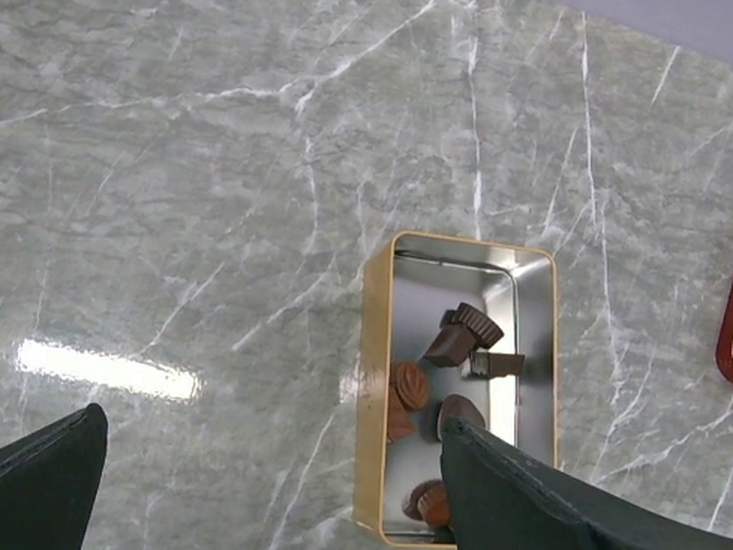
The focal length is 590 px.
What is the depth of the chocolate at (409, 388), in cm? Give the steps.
Actual span: about 3.1 cm
Edges: (409, 361), (409, 409)
Apparent span = 409 - 361 = 48 px
Distance from the camera = focal length * actual span / apparent span = 590 * 3.1 / 48 = 38.1 cm
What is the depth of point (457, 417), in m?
0.39
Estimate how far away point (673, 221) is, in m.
0.47
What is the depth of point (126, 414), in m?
0.36
